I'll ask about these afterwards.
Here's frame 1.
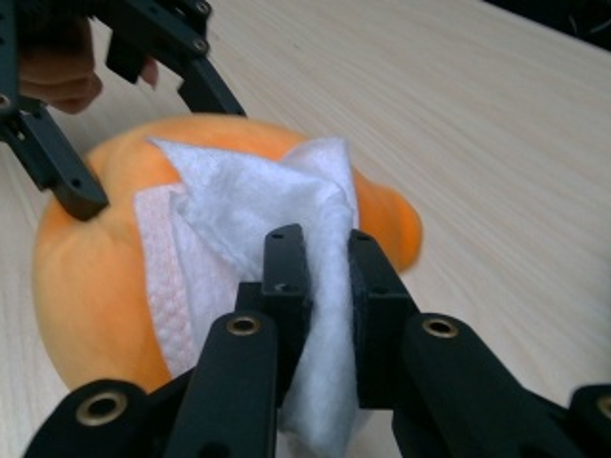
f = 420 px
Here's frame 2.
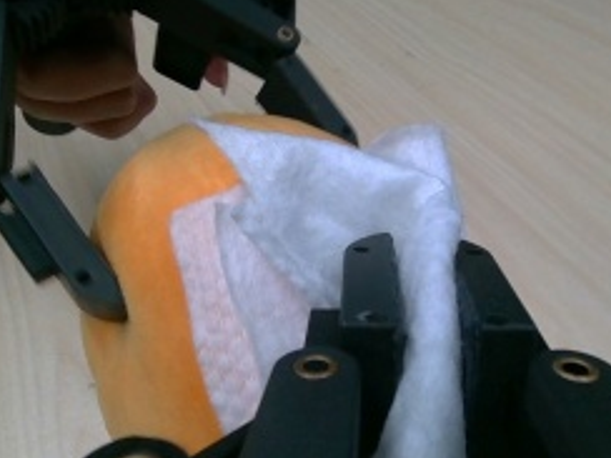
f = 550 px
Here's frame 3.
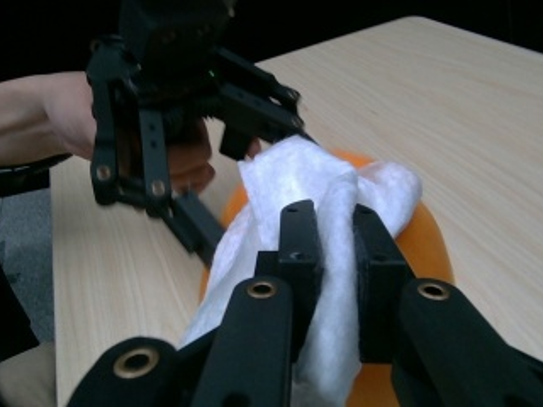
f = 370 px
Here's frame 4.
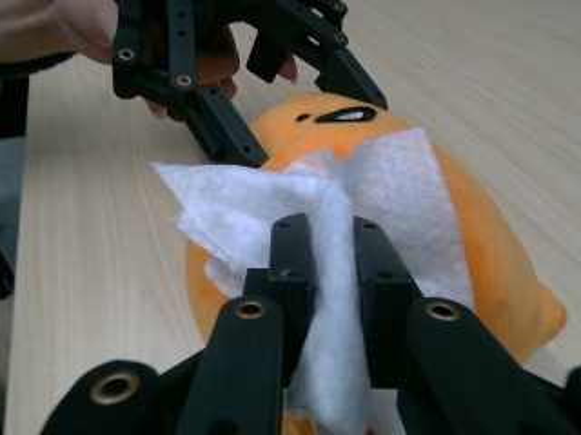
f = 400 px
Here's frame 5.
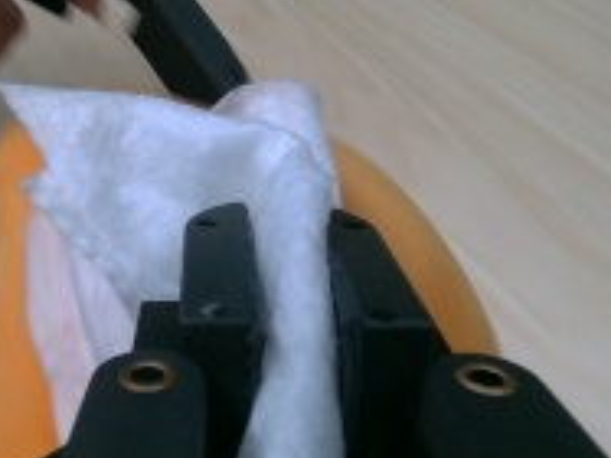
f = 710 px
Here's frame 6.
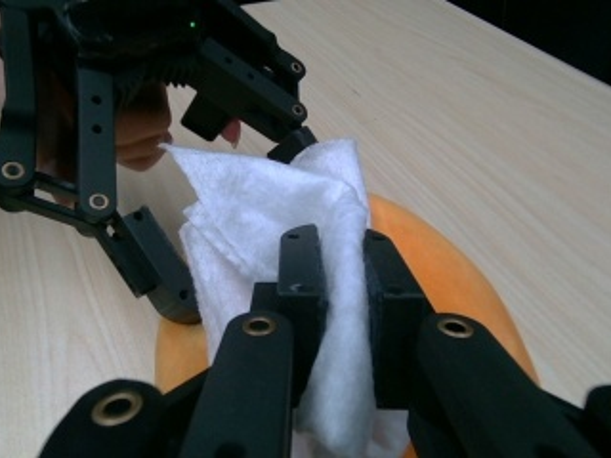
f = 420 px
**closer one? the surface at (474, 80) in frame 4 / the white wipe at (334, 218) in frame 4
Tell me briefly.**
Looks like the white wipe at (334, 218) in frame 4.

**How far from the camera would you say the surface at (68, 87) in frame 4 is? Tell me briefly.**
37.3 centimeters, roughly.

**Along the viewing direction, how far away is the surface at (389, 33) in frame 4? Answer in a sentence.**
It's 41.2 centimeters away.

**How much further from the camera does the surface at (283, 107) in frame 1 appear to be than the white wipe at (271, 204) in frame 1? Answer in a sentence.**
It's 21.6 centimeters farther away.

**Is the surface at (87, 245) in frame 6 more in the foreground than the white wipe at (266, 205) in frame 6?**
No

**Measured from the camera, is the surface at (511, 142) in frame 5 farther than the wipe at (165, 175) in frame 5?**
Yes

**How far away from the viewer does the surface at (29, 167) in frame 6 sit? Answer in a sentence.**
I'd say 11.2 centimeters.

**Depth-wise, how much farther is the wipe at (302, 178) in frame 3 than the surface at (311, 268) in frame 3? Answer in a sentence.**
The wipe at (302, 178) in frame 3 sits 4.2 centimeters further back.

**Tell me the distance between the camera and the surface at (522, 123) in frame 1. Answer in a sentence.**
Its depth is about 33.3 centimeters.

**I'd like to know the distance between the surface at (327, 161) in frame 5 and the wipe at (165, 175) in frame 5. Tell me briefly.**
Approximately 2.5 centimeters.

